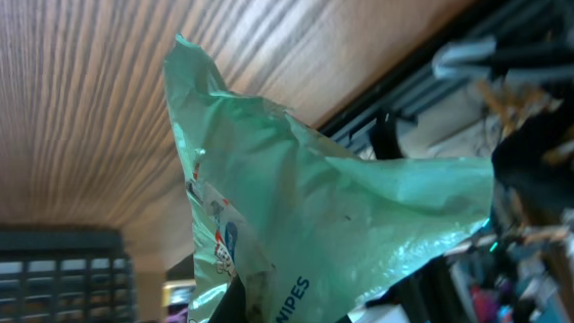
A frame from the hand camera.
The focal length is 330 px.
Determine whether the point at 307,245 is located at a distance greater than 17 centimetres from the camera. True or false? False
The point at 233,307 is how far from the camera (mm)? 67 millimetres from the camera.
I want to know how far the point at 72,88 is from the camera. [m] Roughly 0.23 metres.
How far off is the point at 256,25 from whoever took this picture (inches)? 8 inches, roughly.
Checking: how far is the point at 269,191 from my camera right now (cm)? That's 8 centimetres.
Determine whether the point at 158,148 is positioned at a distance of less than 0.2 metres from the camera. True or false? False
